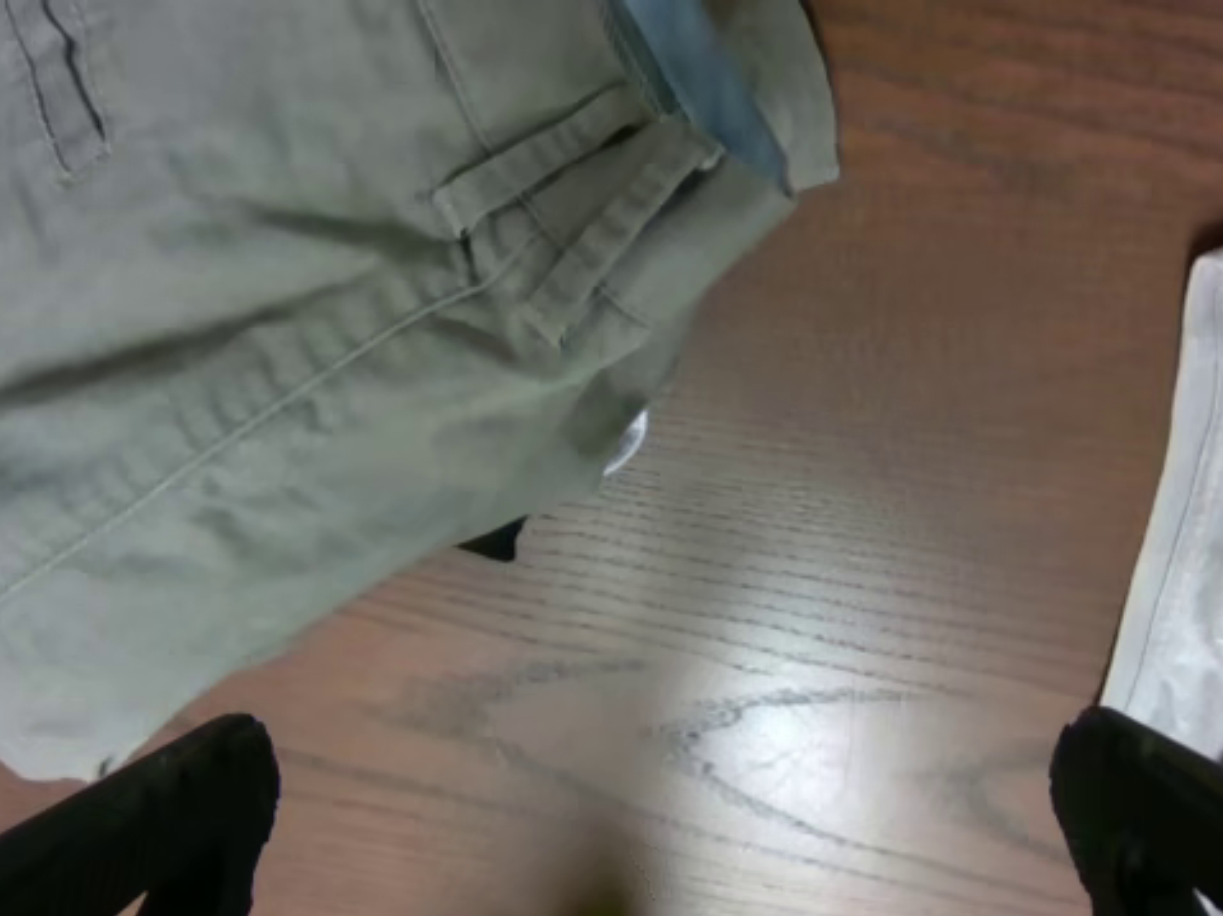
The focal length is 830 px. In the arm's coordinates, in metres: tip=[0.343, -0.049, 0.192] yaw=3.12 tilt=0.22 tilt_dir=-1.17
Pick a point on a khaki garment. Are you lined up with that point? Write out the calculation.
Khaki garment: pixel (287, 252)
Spot straight below the gripper: (717, 413)
Offset right in the image ≈ -0.085 m
Offset up in the image ≈ 0.055 m
Image right, in the arm's axes = (cos(yaw), sin(yaw)) = (cos(3.12), sin(3.12)) = (-1.000, 0.022)
Image up, in the arm's axes = (-sin(yaw), cos(yaw)) = (-0.022, -1.000)
Move = offset right × image right + offset up × image up = -0.085 × (-1.000, 0.022) + 0.055 × (-0.022, -1.000) = (0.084, -0.057) m
Goal = tip + move = (0.343, -0.049) + (0.084, -0.057) = (0.427, -0.106) m
Distance to move = √(0.084² + (-0.057)²) = 0.102 m
Lined up (within 0.02 m)? 0.102 ≥ 0.02, so no
